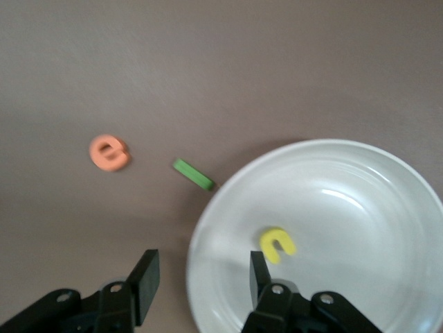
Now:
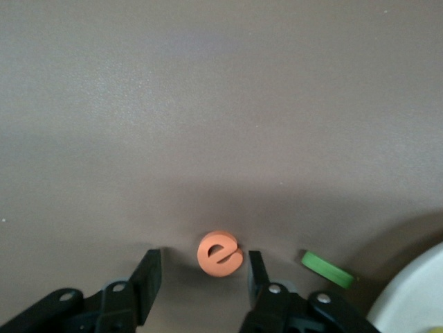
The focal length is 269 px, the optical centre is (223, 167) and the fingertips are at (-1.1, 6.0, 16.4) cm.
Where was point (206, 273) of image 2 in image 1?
[98, 167]
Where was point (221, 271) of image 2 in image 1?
[110, 167]
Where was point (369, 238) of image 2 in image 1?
[230, 154]
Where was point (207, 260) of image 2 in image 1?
[98, 157]
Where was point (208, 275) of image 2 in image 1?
[100, 169]
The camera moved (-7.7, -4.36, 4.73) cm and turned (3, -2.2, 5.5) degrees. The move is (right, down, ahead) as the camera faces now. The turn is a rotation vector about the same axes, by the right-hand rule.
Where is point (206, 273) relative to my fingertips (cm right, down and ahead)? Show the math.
Match in image 1: (98, 167)
Lens distortion: small
With the camera's turn undone = (98, 167) rotated by (-3, 2.2, -5.5) degrees = (111, 192)
Shift in x = 111 − 206 = -95 px
Pixels from centre = 111 − 223 = -112 px
Depth = (focal length × move right − pixels from centre × move ahead) / shift = (269 × (-7.7) − (-112) × 4.73) / (-95) = (-2071.3 − (-529.76)) / (-95) = -1541.54 / (-95) = 16.2 cm
Right of the camera = (x − centre x) × depth / focal length = (206 − 223) × 16.2 / 269 = -1.0 cm
Down from the camera = (y − centre y) × depth / focal length = (273 − 167) × 16.2 / 269 = 6.4 cm
Offset = (right, down, depth) − fingertips = (-1.0, 6.4, 16.2) − (-1.1, 6.0, 16.4) = (0.1, 0.4, -0.2) cm
Between the fingers? yes
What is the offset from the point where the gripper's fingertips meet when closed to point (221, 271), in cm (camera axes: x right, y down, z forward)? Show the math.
Match in image 1: (110, 167)
Lens distortion: small
With the camera's turn undone = (110, 167) rotated by (-3, 2.2, -5.5) degrees = (123, 191)
Shift in x = 123 − 221 = -98 px
Pixels from centre = 123 − 223 = -100 px
Depth = (focal length × move right − pixels from centre × move ahead) / shift = (269 × (-7.7) − (-100) × 4.73) / (-98) = (-2071.3 − (-473)) / (-98) = -1598.3 / (-98) = 16.3 cm
Right of the camera = (x − centre x) × depth / focal length = (221 − 223) × 16.3 / 269 = -0.1 cm
Down from the camera = (y − centre y) × depth / focal length = (271 − 167) × 16.3 / 269 = 6.3 cm
Offset = (right, down, depth) − fingertips = (-0.1, 6.3, 16.3) − (-1.1, 6.0, 16.4) = (1.0, 0.3, -0.1) cm
Between the fingers? yes
